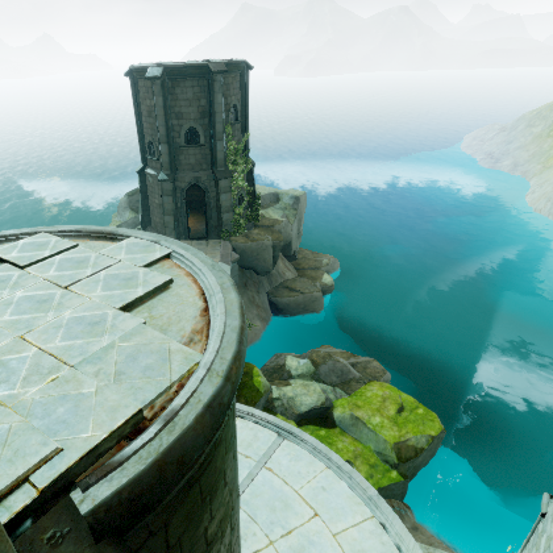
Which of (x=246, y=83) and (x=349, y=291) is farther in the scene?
(x=349, y=291)

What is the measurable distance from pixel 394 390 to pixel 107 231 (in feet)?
48.9

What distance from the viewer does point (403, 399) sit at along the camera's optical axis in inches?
702

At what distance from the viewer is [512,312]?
124 feet

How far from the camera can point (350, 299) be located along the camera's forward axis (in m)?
39.9

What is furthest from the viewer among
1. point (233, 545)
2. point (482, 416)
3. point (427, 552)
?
point (482, 416)

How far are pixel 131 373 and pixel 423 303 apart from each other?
43.2 metres

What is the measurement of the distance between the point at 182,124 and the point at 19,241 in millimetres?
19969

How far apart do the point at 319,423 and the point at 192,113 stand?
17887 mm

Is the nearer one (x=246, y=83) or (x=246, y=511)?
(x=246, y=511)

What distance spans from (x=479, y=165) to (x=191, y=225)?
5091cm

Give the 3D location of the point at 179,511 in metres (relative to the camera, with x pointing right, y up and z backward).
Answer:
(-0.83, -2.01, -3.39)

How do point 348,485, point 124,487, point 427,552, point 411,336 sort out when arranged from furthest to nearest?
point 411,336 > point 427,552 > point 348,485 > point 124,487

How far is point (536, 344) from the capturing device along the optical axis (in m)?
35.7

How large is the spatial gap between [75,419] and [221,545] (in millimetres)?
2781

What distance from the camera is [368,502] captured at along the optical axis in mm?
11068

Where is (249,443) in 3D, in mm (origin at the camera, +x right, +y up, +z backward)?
(-863, -5149, -12652)

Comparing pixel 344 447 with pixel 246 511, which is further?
pixel 344 447

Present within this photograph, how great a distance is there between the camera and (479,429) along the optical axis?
2884 centimetres

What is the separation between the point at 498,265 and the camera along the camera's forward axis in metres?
44.9

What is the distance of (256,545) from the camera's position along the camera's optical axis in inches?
388

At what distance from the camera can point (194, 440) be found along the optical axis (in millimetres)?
2978

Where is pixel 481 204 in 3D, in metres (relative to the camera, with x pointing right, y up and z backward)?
(26.15, 9.09, -59.90)
